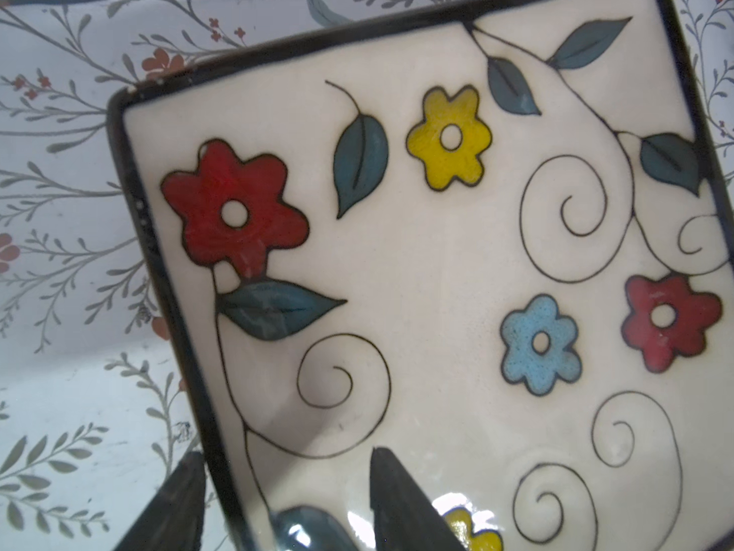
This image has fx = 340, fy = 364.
Estimate the distance between the camera and the spot at (62, 190). In millimetres, please. No need to be exact. -> Roughly 109 millimeters
Ranking the spot at (442, 196) and the spot at (655, 382) by distance from the camera, which comes out farther? -> The spot at (655, 382)
i need the depth for the spot at (288, 300)
In millimetres, please. No need to be exact. -> Roughly 106 millimeters
what is distance between the spot at (442, 196) and the spot at (655, 382)
In millimetres, please. No need to be exact. -> Roughly 118 millimeters
Who's farther from the camera here, the spot at (418, 511) or the spot at (603, 137)? -> The spot at (603, 137)
Please tell me the depth of the spot at (506, 163) as seen from the camera. In millimetres, please. No need to be exact. -> Roughly 141 millimeters
